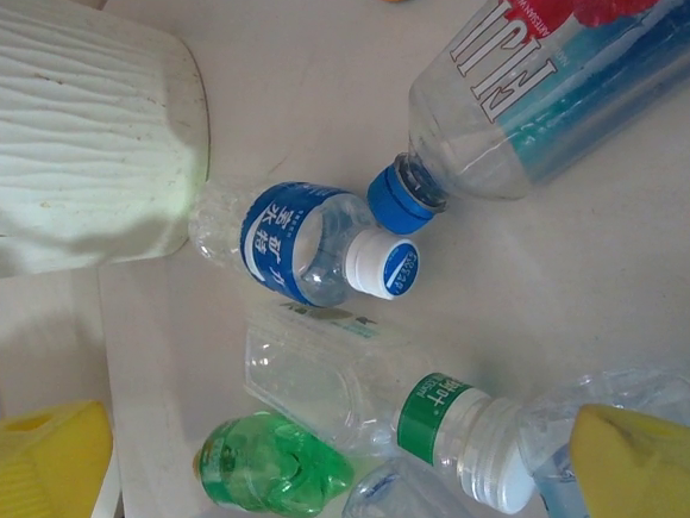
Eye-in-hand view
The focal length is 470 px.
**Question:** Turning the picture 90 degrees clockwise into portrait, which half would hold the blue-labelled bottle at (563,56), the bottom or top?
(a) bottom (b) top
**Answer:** (a) bottom

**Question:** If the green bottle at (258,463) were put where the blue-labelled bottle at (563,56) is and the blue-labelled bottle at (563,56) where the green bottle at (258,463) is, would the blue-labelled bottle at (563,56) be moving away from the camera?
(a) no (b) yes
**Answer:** (b) yes

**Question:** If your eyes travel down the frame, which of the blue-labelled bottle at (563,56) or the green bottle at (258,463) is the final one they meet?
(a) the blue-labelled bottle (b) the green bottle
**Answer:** (b) the green bottle

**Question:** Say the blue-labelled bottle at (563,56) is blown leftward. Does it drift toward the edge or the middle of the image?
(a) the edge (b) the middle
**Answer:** (b) the middle

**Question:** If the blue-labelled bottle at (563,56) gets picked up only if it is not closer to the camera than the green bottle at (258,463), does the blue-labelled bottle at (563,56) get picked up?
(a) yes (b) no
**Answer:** (b) no

